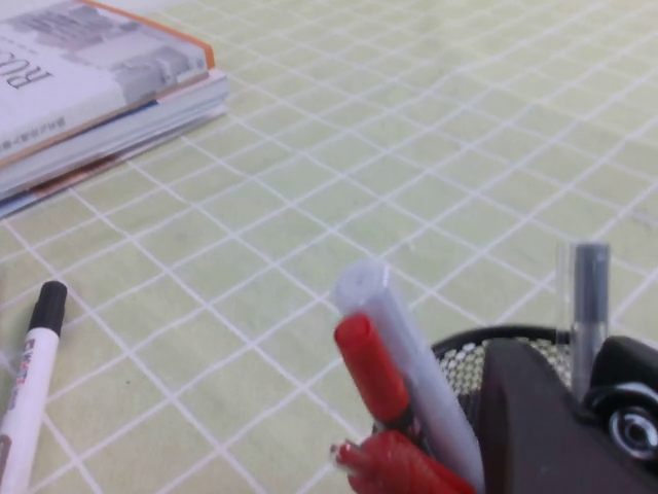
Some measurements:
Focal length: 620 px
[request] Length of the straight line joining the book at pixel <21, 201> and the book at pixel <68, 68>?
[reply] about 10.2 cm
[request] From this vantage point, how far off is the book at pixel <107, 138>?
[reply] about 43.6 cm
